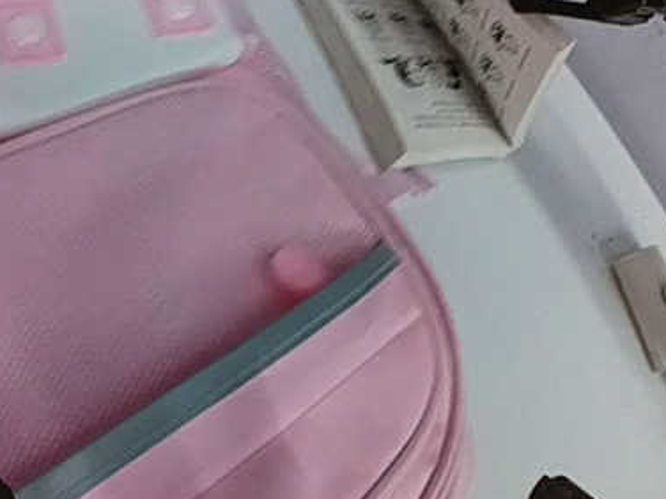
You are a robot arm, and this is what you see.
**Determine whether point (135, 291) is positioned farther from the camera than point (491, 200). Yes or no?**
No

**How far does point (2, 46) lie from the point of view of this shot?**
167 millimeters

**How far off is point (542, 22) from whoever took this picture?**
370 millimeters

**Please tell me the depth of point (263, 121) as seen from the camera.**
206 millimeters

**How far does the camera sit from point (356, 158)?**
420 millimeters

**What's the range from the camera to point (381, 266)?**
198 millimeters

